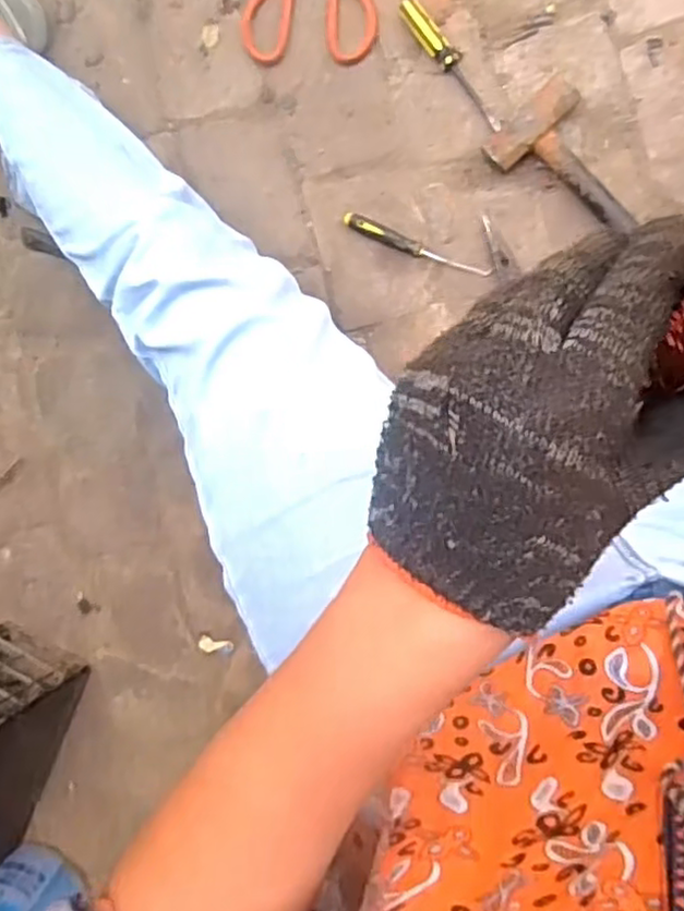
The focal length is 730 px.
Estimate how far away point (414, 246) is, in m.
0.756
